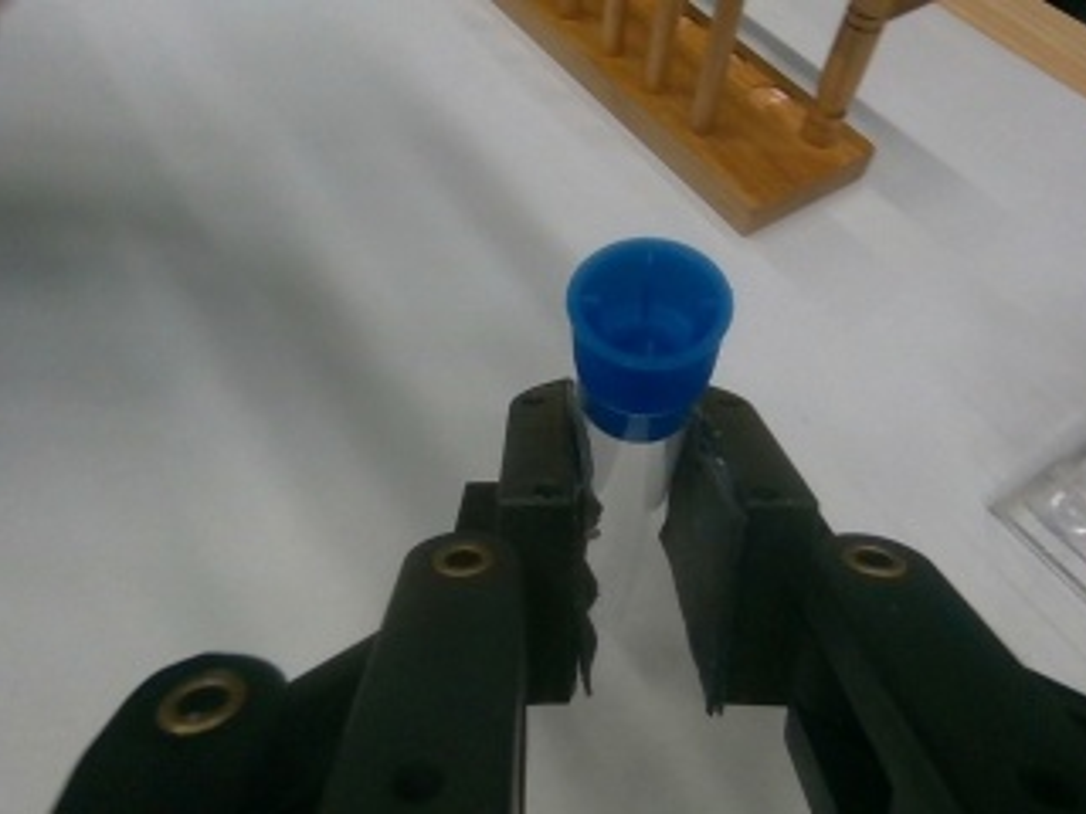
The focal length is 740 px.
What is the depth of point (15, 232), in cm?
26.3
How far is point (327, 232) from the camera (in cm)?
27.2
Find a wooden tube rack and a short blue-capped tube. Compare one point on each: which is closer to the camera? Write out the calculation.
Wooden tube rack: pixel (755, 140), depth ≈ 28.9 cm
Short blue-capped tube: pixel (649, 296), depth ≈ 6.6 cm
Comparison: 6.6 < 28.9
Answer: short blue-capped tube
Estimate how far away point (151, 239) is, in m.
0.265
